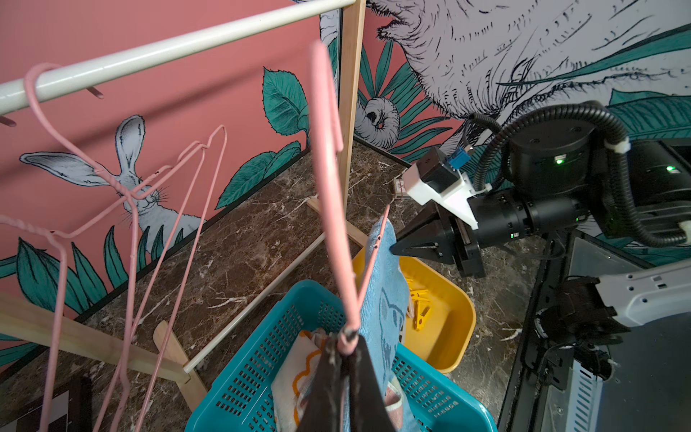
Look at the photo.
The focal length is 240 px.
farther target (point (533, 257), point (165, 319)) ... point (533, 257)
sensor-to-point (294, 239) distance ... 60.5 cm
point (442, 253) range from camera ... 29.2 cm
